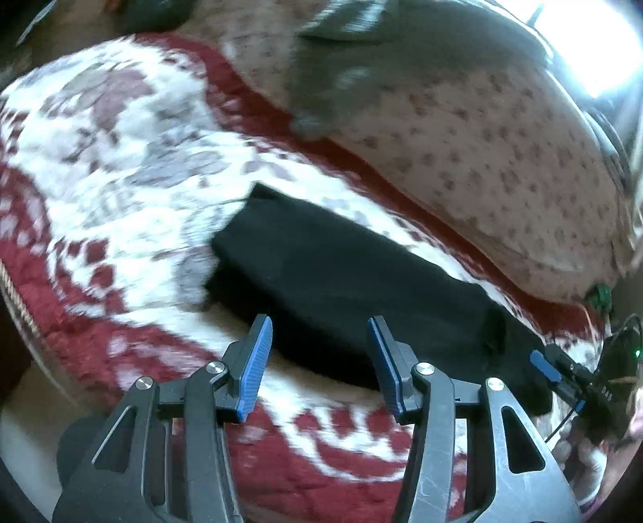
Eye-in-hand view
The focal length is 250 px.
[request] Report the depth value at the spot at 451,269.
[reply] Looks like 33.7 cm.
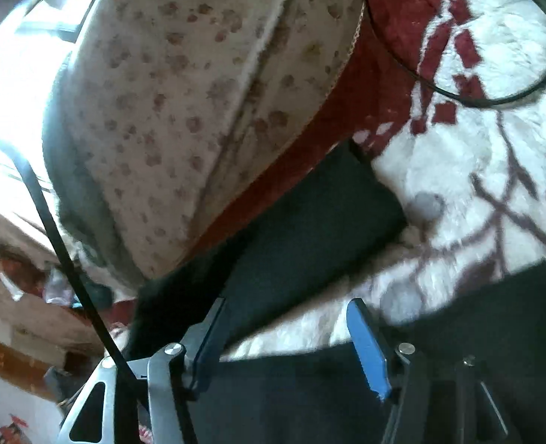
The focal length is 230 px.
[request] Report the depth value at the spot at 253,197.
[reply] Looks like 30.7 cm.
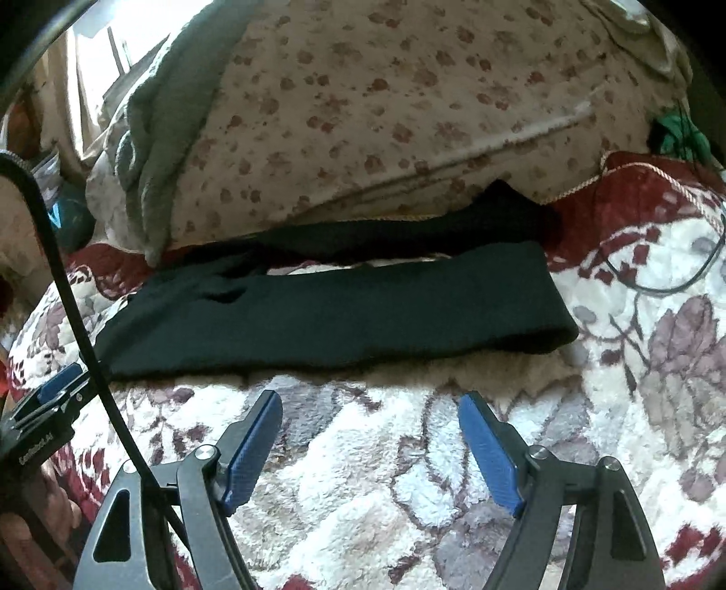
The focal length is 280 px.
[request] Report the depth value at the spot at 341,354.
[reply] Looks like 18.6 cm.
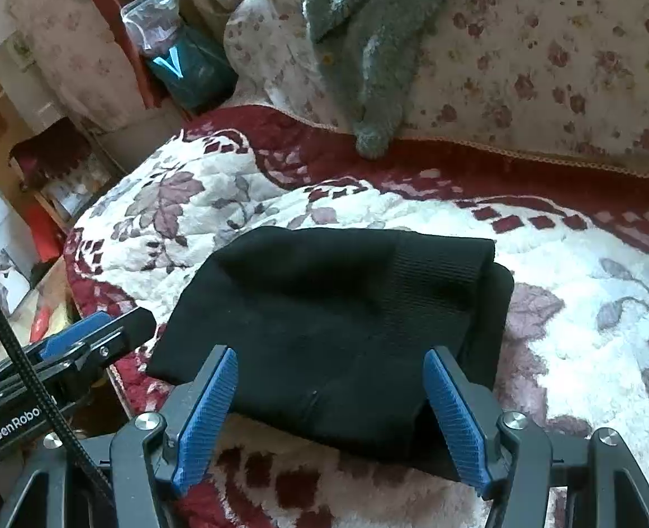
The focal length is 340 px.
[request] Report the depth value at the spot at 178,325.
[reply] Looks like 24.8 cm.
